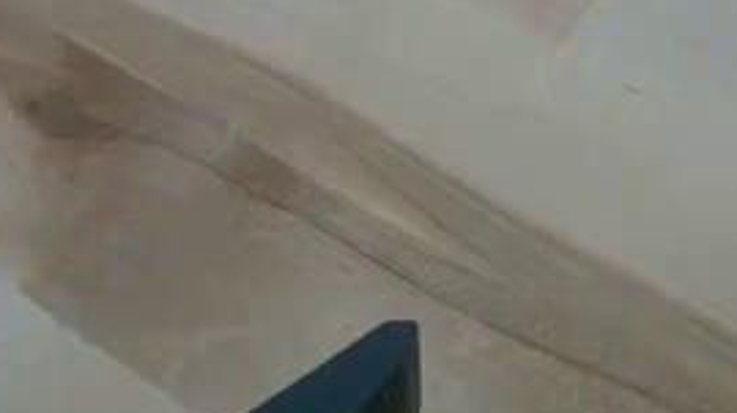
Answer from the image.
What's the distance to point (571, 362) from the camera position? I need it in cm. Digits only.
13.9
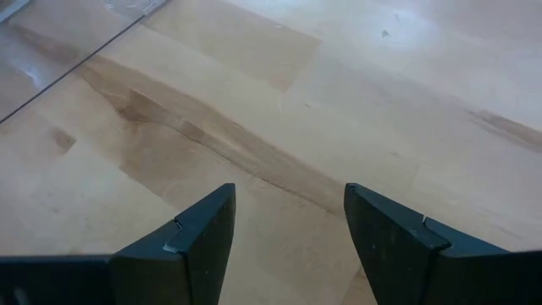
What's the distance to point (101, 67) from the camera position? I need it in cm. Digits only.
18.2
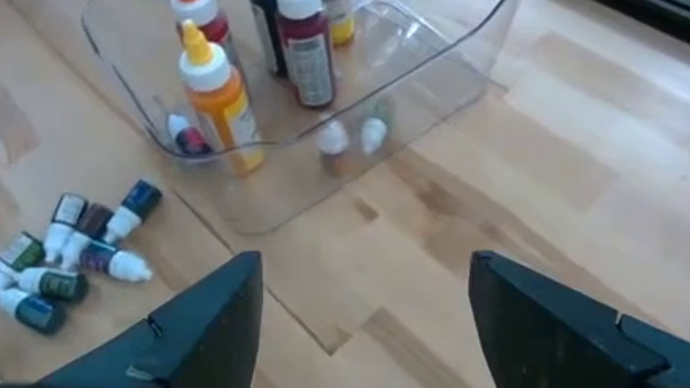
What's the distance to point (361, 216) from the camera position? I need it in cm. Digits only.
34.2
